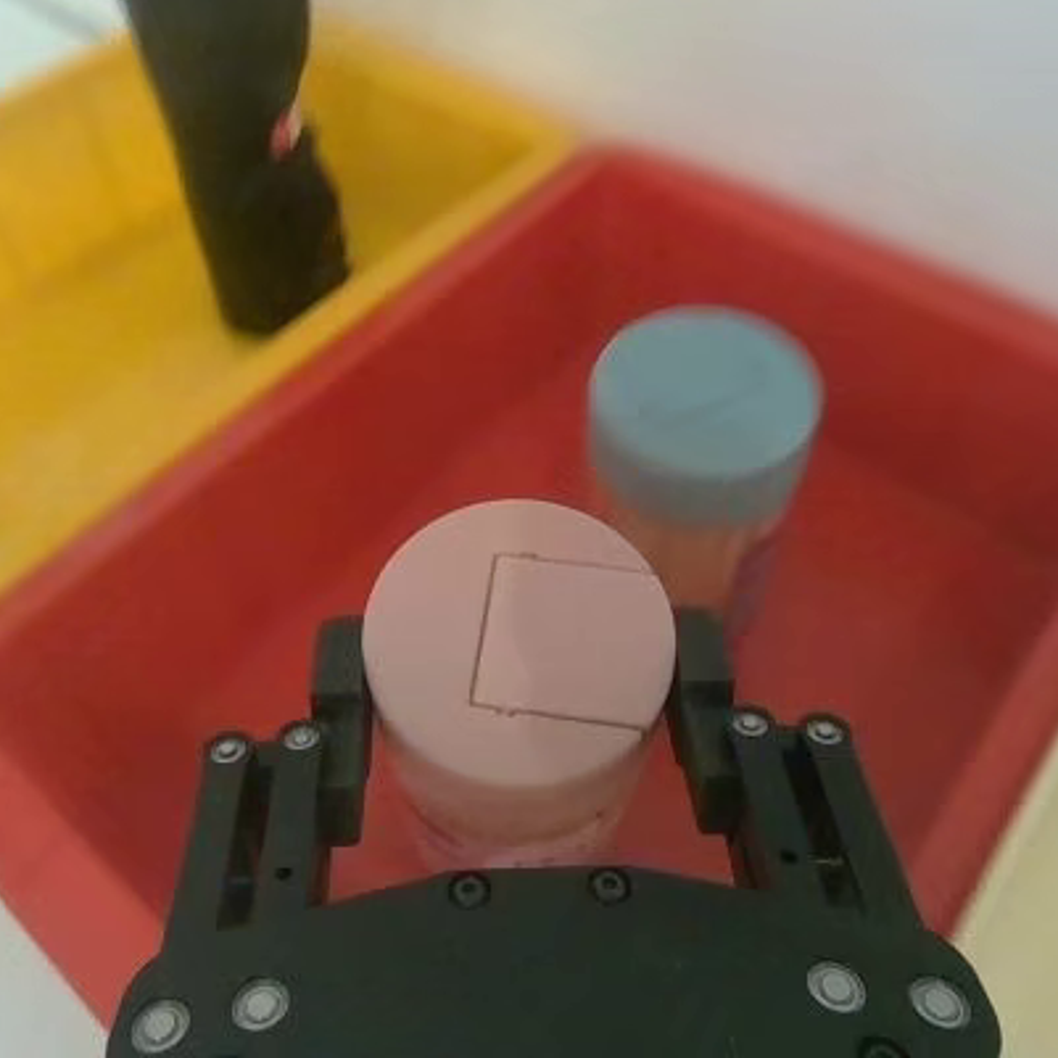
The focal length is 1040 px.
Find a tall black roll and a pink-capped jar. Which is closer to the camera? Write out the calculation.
Tall black roll: at (225, 59), depth ≈ 27.7 cm
Pink-capped jar: at (513, 642), depth ≈ 15.7 cm
Depths: 15.7 < 27.7
Closer to the camera: pink-capped jar
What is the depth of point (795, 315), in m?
0.290
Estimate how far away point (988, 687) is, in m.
0.252
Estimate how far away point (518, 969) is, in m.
0.100
